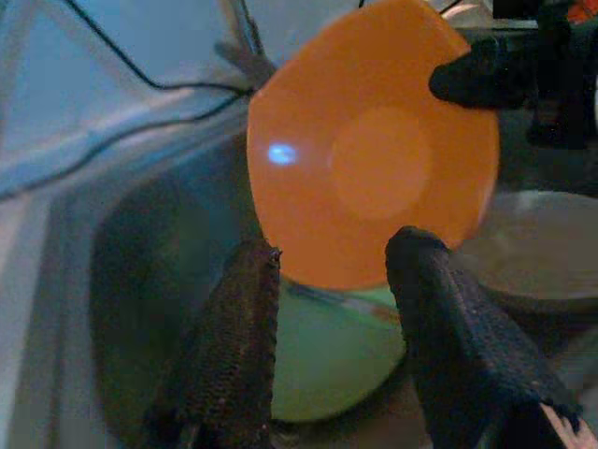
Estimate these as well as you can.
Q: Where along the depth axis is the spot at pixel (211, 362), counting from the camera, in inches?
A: I'd estimate 2.4 inches.
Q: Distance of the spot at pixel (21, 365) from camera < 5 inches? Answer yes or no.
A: No.
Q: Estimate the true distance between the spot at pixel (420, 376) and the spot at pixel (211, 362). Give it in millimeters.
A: Roughly 40 millimeters.
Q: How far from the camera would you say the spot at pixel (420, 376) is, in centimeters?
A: About 7.3 centimeters.
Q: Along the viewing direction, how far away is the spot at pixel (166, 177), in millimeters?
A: Close to 379 millimeters.
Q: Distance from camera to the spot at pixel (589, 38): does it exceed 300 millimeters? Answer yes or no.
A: No.
